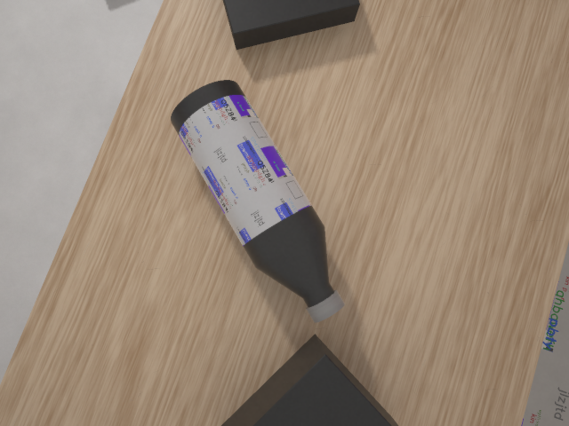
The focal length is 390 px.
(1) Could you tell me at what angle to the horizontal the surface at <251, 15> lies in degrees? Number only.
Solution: 0
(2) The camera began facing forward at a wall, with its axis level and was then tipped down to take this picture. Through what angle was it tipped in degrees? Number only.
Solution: 83
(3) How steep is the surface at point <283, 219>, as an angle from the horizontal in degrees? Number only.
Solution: 8
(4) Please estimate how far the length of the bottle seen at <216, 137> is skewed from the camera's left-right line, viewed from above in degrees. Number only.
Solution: 59
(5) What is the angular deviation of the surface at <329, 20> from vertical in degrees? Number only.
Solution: 0
